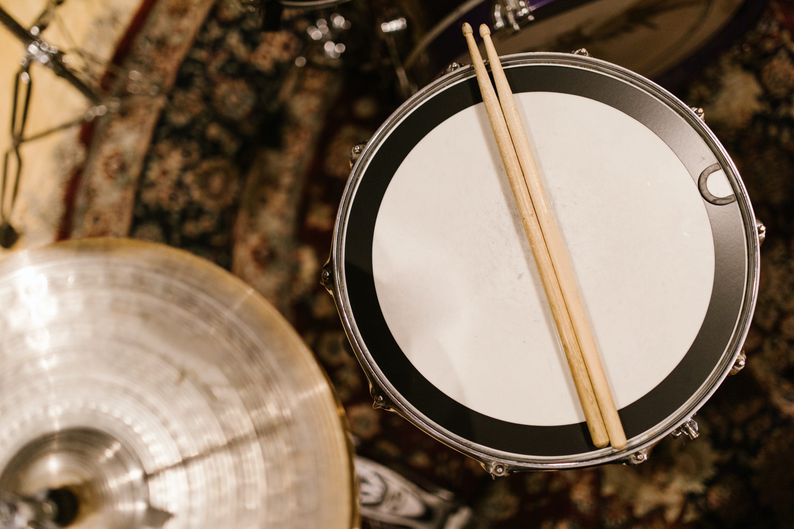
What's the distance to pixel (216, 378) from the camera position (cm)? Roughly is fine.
around 45 cm
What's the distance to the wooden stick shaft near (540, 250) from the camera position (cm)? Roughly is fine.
around 48 cm
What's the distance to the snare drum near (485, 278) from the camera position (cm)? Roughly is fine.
around 50 cm
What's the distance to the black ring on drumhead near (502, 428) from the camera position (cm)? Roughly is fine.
around 49 cm
